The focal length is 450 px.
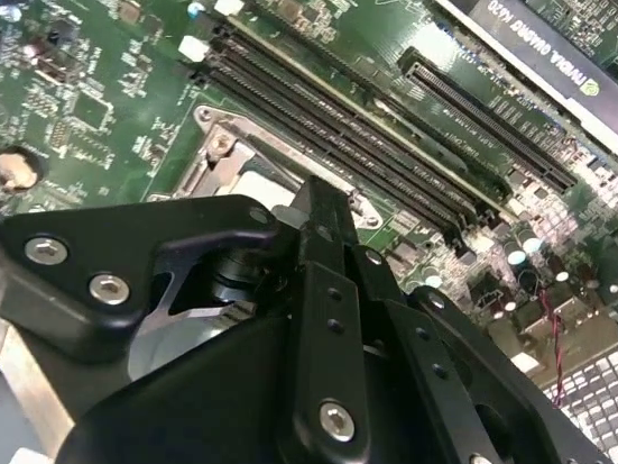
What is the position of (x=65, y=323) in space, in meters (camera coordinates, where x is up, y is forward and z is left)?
(-0.014, 0.065, 0.036)

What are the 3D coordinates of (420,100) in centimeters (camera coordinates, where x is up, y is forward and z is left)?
(5.5, 18.6, -4.6)

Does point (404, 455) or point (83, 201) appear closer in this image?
point (404, 455)

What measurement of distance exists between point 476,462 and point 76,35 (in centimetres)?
20.4

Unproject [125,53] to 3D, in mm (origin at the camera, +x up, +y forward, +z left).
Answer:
(76, 184, 78)

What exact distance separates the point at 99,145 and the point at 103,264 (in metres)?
0.159

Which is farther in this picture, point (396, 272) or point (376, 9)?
point (396, 272)

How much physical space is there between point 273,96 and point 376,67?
0.044 meters

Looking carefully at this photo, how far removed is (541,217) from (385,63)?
0.351ft

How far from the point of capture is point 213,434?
0.060m

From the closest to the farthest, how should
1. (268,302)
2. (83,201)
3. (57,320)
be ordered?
(57,320)
(268,302)
(83,201)

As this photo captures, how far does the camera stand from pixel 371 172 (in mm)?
206

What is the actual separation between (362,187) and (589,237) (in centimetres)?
11.4

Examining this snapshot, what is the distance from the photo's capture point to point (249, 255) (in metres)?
0.108

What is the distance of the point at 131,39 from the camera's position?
0.180m

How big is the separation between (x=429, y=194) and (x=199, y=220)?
0.457 feet

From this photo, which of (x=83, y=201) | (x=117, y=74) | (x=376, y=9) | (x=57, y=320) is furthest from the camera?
(x=83, y=201)

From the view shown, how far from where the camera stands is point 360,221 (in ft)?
0.731

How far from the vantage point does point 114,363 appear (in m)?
0.070

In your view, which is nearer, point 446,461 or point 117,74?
point 446,461

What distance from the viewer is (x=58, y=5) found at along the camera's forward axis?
174 millimetres

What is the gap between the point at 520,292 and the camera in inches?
9.41

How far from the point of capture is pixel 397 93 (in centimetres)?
18.5
